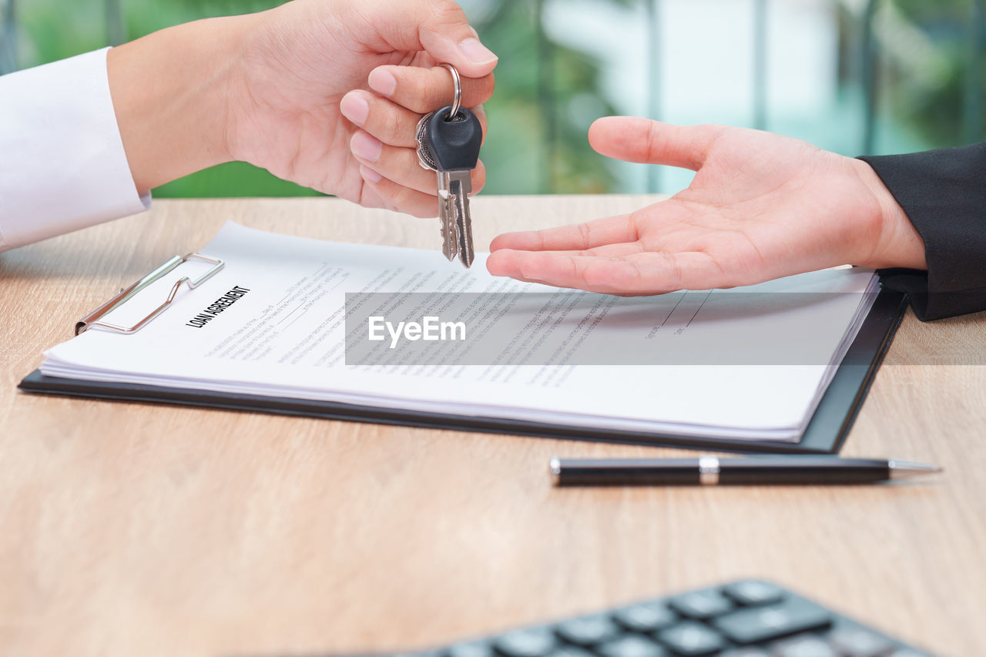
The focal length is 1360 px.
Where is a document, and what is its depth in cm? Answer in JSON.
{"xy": [478, 340], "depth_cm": 52.6}
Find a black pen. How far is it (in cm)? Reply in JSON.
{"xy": [732, 473], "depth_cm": 43.6}
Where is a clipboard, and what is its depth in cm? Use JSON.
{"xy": [813, 440], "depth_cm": 45.6}
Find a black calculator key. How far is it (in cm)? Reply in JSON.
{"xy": [772, 621], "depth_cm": 36.5}
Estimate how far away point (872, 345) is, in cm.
52.4
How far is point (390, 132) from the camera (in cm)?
62.9
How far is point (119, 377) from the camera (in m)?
0.504
